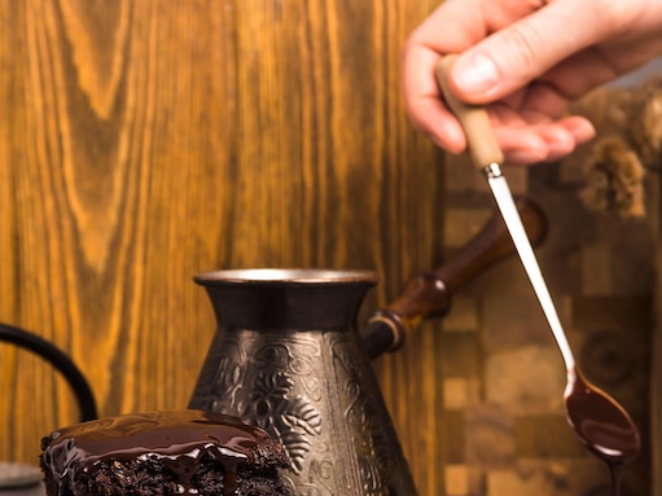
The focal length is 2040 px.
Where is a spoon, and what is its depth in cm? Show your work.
Position in the image: (577, 393)
Opposite edges: (445, 58), (619, 462)
Size in pixels = √((619 − 445)² + (462 − 58)²) = 440 px
True size ≈ 17.0 cm
Depth = focal length × true size / size in pixels = 2040 × 17.0 / 440 = 78.8 cm
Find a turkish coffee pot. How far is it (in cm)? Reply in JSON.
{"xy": [333, 408], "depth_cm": 76.3}
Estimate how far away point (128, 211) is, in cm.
89.0
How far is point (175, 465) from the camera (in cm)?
66.9
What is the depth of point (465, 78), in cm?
80.1
